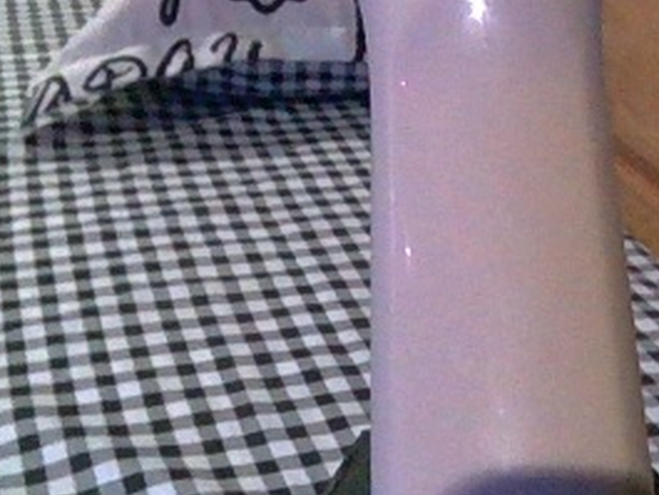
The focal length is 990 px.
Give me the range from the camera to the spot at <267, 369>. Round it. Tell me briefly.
The spot at <267, 369> sits about 53 centimeters away.
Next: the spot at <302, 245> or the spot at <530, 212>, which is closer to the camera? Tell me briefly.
The spot at <530, 212>, by the look of it.
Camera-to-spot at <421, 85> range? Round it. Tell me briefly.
Roughly 9 centimeters.
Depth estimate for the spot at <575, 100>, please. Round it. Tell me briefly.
The camera is 9 centimeters from the spot at <575, 100>.
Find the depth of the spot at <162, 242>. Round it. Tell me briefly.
It's about 64 centimeters away.
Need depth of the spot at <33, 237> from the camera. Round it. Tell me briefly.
Maybe 64 centimeters.
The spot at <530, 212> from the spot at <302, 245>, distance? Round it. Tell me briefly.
Straight line: 57 centimeters.
